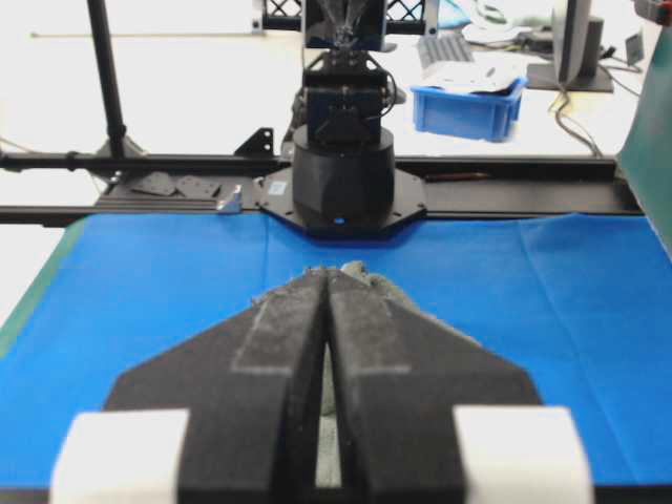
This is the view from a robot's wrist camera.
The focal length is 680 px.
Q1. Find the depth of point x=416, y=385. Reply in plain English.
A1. The camera is 8.6 centimeters from point x=416, y=385.

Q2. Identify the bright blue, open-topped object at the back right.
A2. It is a blue plastic bin.

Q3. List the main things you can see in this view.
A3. I can see black gripper fingers with white patches, a grey-green object behind them, a blue cloth, a black robot arm base, black metal rails, a blue bin, and part of a monitor.

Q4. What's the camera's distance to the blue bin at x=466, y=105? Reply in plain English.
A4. The camera is 115.6 centimeters from the blue bin at x=466, y=105.

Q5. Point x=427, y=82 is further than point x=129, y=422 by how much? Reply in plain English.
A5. Approximately 111.7 centimeters.

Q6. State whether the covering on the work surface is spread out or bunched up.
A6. It is spread out mostly flat, with some visible creases.

